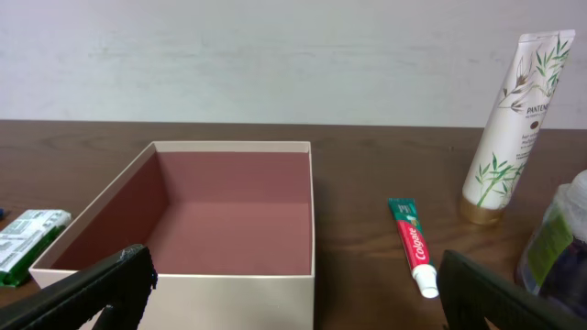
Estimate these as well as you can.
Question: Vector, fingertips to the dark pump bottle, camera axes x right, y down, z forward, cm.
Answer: 20.9, 2.7, 13.8

